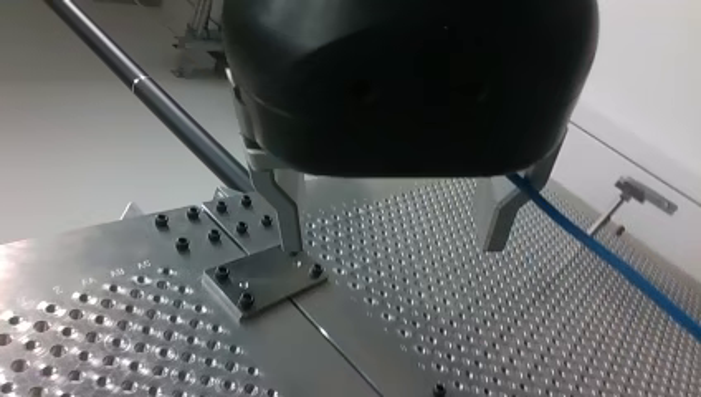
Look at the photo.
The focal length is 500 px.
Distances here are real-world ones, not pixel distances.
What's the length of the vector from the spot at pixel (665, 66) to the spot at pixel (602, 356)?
Somewhere around 3.4 feet.

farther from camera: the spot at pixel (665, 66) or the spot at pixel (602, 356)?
I'd go with the spot at pixel (665, 66).

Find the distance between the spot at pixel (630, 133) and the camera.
About 4.3 feet.

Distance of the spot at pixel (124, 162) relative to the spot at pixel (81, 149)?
0.4 feet or so.

